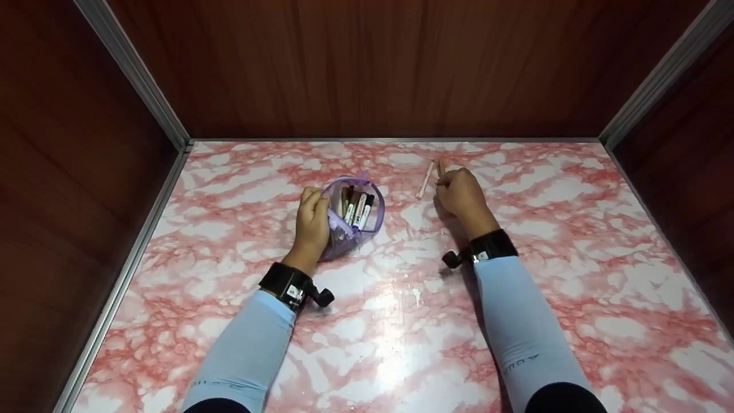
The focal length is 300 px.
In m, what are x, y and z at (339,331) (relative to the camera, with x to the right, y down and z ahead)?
(-0.040, 0.219, 0.540)

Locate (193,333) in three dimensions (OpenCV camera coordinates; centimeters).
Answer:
(-30.0, 22.2, 54.1)

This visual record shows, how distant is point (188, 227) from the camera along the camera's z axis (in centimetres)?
66.6

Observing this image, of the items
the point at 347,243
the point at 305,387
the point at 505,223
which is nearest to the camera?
the point at 305,387

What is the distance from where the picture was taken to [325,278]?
0.599 metres

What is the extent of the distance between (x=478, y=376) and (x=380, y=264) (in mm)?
253

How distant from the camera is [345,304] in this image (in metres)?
0.567

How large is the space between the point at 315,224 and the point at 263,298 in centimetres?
15.6

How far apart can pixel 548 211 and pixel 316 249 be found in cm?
52.8

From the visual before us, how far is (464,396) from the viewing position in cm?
48.4

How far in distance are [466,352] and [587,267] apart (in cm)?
31.8

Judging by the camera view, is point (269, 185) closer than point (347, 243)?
No

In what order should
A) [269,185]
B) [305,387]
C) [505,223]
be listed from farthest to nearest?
1. [269,185]
2. [505,223]
3. [305,387]

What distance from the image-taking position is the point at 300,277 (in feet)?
1.739

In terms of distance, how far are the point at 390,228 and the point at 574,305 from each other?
374mm

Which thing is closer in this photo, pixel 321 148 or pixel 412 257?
pixel 412 257

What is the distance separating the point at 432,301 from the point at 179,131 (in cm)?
77.7

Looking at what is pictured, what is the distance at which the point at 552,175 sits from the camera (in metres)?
0.747

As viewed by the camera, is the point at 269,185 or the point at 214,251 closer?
the point at 214,251

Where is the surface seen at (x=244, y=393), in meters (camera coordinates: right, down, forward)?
(-0.164, 0.259, 0.426)

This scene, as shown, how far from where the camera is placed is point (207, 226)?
0.667 m

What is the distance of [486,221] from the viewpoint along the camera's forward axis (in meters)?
0.571

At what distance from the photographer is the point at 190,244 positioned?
0.643m
